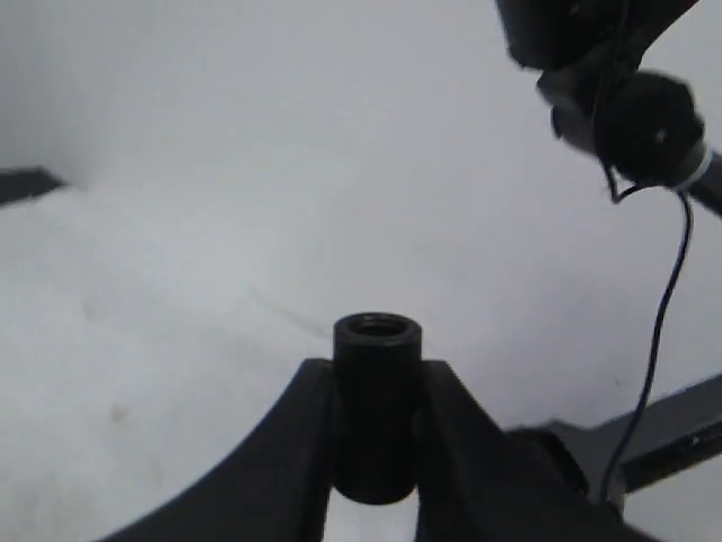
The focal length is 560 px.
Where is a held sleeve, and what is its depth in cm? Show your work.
Location: (378, 424)
Edges: (378, 313), (378, 504)
Size in the image = 504 − 313 = 191 px
True size ≈ 3.6 cm
Depth = focal length × true size / size in the image = 560 × 3.6 / 191 = 10.6 cm
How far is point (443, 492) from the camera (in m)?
0.086
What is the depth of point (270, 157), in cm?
69.9
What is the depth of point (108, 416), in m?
0.457
